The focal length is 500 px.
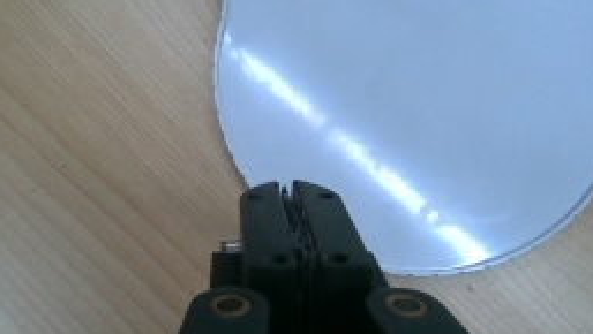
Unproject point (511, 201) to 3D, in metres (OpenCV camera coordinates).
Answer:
(0.085, 0.014, 0.210)

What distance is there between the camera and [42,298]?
212mm

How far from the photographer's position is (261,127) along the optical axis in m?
0.210

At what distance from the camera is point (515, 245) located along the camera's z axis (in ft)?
0.680

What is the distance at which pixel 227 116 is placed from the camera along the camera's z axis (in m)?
0.210

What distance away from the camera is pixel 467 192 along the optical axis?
21.0 cm

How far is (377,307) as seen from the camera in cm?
7.2

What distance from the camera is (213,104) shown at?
224 mm

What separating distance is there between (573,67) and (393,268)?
11.0 centimetres

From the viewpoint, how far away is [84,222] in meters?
0.217

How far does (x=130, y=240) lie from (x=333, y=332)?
157 mm

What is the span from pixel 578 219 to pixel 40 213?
0.233 metres

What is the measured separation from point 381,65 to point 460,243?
0.260 ft

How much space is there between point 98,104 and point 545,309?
21.3 centimetres

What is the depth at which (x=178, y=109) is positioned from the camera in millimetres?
223

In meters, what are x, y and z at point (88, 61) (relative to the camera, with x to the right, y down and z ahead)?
(-0.096, -0.049, 0.226)

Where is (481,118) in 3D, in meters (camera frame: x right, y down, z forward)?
(0.074, -0.019, 0.215)

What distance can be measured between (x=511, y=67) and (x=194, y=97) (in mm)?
133
